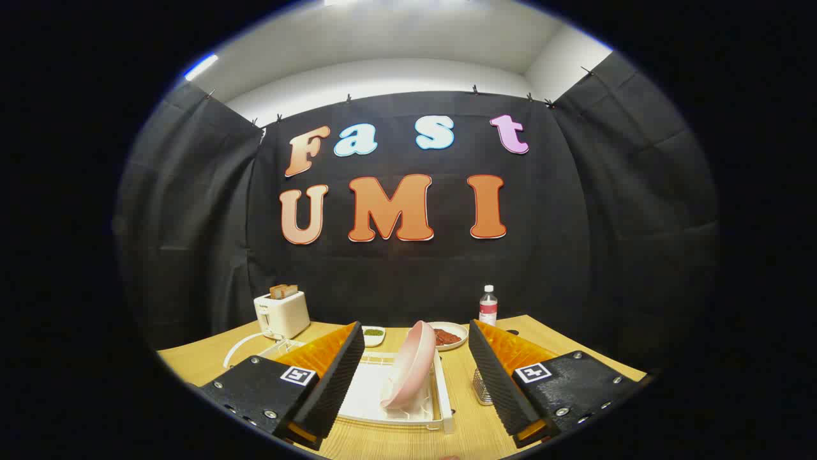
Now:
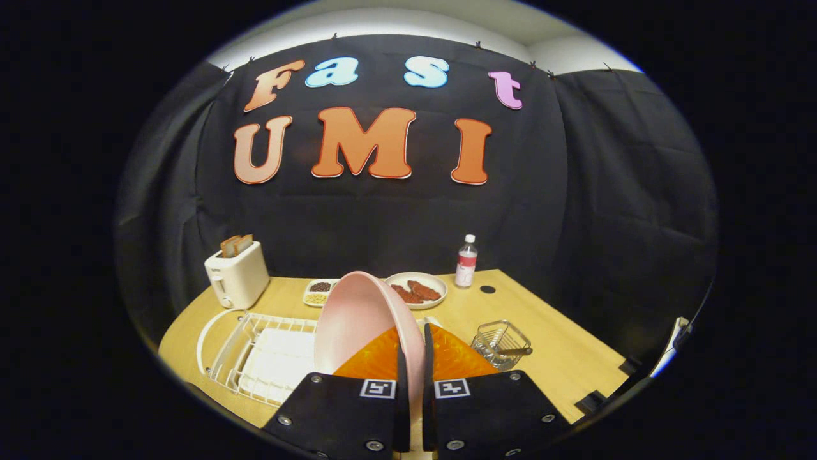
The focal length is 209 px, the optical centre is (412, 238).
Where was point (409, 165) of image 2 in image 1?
[431, 228]
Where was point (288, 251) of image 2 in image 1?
[329, 302]
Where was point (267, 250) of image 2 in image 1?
[310, 299]
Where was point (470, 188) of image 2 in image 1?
[490, 242]
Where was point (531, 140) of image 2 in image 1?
[543, 183]
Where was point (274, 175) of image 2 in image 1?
[316, 238]
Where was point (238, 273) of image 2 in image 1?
[283, 312]
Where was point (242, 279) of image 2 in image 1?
[285, 316]
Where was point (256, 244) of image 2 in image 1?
[301, 293]
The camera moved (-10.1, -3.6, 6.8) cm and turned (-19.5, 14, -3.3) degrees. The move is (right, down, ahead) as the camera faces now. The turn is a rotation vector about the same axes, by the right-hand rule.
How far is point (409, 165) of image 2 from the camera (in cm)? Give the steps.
Match in image 1: (431, 228)
Lens distortion: too large to triangulate
Estimated depth ≈ 70.0 cm
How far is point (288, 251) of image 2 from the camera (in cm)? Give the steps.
Match in image 1: (329, 302)
Lens distortion: too large to triangulate
Estimated depth ≈ 70.6 cm
